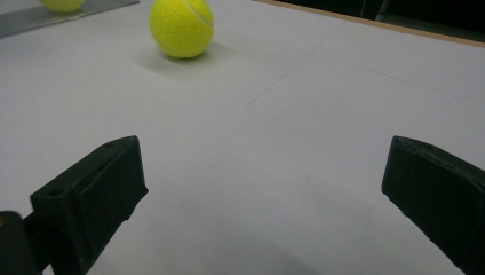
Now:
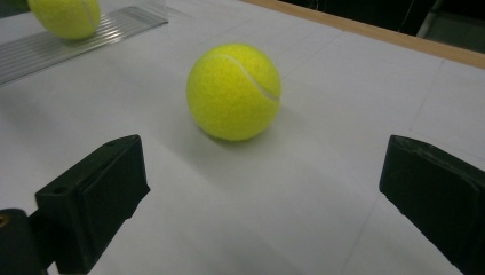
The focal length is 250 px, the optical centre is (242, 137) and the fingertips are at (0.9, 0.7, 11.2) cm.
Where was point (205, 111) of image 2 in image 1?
[161, 29]
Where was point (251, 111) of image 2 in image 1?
[190, 27]
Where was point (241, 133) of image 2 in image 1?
[186, 44]
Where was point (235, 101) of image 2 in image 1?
[179, 19]
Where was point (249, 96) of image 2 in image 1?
[188, 16]
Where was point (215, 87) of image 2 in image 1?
[166, 10]
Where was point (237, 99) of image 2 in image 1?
[180, 17]
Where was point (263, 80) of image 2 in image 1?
[197, 8]
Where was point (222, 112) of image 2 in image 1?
[171, 27]
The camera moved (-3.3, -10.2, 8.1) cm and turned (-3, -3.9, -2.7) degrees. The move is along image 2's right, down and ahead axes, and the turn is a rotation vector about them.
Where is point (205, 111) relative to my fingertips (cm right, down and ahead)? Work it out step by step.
Same point in image 1: (161, 29)
Lens distortion: small
Without the rotation = (161, 29) rotated by (3, 3.9, 2.7) degrees = (183, 12)
Shift in y = 12 - 111 = -99 px
Pixels from centre = 12 - 137 = -125 px
Depth = (focal length × move down - pixels from centre × move ahead) / shift = (250 × (-10.2) - (-125) × 8.1) / (-99) = (-2550 - (-1012.5)) / (-99) = -1537.5 / (-99) = 15.5 cm
Right of the camera = (x - centre x) × depth / focal length = (205 - 242) × 15.5 / 250 = -2.3 cm
Down from the camera = (y - centre y) × depth / focal length = (111 - 137) × 15.5 / 250 = -1.6 cm
From the fingertips = (right, down, depth) - fingertips = (-2.3, -1.6, 15.5) - (0.9, 0.7, 11.2) = (-3.2, -2.3, 4.3) cm
Between the fingers? no
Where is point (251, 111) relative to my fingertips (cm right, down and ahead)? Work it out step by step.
Same point in image 1: (190, 27)
Lens distortion: small
Without the rotation = (190, 27) rotated by (3, 3.9, 2.7) degrees = (212, 10)
Shift in y = 10 - 111 = -101 px
Pixels from centre = 10 - 137 = -127 px
Depth = (focal length × move down - pixels from centre × move ahead) / shift = (250 × (-10.2) - (-127) × 8.1) / (-101) = (-2550 - (-1028.7)) / (-101) = -1521.3 / (-101) = 15.1 cm
Right of the camera = (x - centre x) × depth / focal length = (251 - 242) × 15.1 / 250 = 0.5 cm
Down from the camera = (y - centre y) × depth / focal length = (111 - 137) × 15.1 / 250 = -1.6 cm
From the fingertips = (right, down, depth) - fingertips = (0.5, -1.6, 15.1) - (0.9, 0.7, 11.2) = (-0.4, -2.3, 3.9) cm
Between the fingers? no
